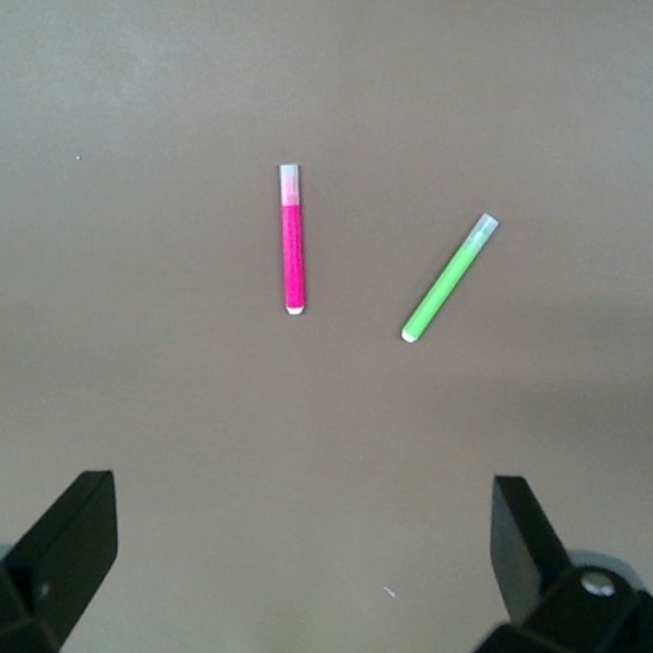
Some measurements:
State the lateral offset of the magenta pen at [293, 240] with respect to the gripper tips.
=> Left 3.8cm.
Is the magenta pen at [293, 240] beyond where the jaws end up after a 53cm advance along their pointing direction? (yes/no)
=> No.
